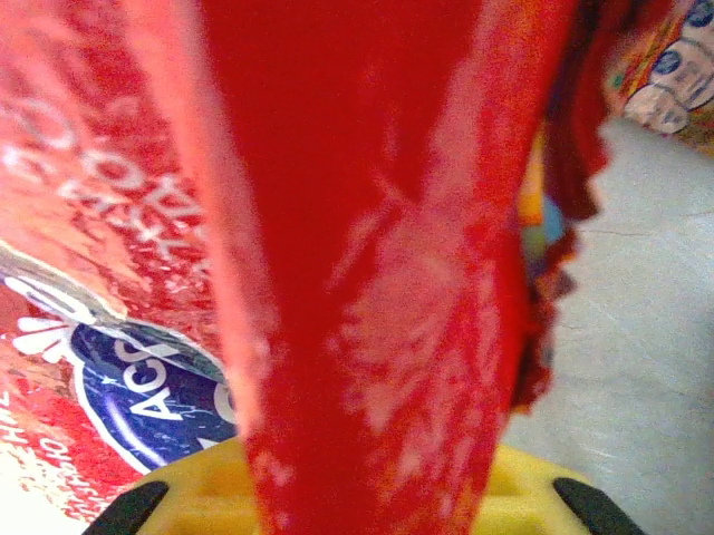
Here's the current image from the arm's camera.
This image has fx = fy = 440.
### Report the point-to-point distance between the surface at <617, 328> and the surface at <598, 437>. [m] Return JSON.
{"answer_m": 0.032}

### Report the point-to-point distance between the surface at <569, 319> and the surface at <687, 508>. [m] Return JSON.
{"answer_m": 0.057}

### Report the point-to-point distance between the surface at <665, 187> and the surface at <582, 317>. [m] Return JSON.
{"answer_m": 0.035}

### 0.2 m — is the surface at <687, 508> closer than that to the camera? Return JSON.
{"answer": true}

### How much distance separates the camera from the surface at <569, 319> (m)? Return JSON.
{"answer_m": 0.111}

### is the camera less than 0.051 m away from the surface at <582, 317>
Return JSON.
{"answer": false}

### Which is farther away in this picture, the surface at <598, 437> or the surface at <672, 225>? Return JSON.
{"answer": "surface at <598, 437>"}

